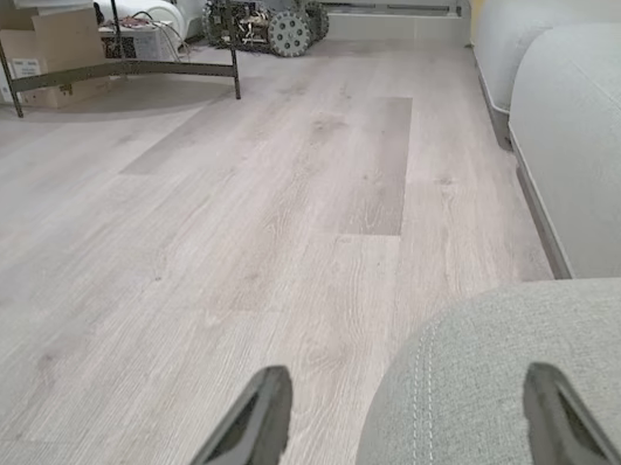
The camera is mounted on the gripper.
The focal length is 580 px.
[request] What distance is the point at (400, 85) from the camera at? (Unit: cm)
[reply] 237.6 cm.
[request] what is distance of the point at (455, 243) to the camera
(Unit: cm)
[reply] 111.8 cm.
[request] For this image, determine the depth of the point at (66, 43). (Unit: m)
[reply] 2.187 m.
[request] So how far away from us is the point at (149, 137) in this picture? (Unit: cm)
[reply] 184.2 cm.
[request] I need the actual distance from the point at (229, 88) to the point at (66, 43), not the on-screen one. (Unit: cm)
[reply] 56.3 cm.
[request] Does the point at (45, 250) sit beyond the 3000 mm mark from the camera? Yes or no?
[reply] No.
